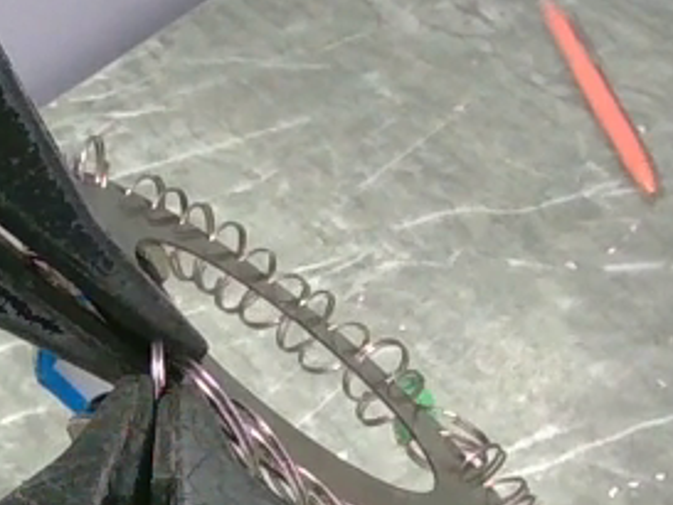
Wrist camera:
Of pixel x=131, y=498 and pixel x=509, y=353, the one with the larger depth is pixel x=509, y=353.
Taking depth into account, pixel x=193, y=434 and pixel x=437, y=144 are 434 mm apart.
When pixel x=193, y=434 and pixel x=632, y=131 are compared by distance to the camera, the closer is pixel x=193, y=434.
